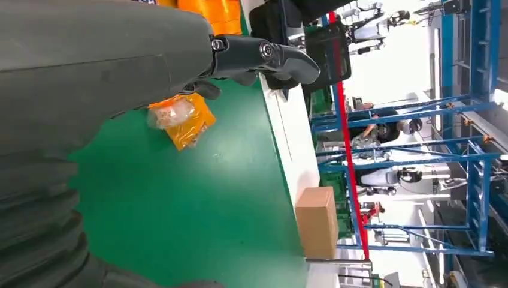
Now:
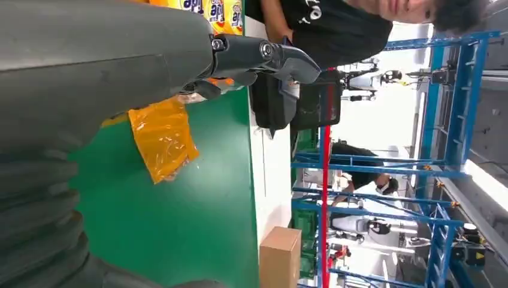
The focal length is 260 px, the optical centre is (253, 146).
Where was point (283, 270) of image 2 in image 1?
[321, 226]
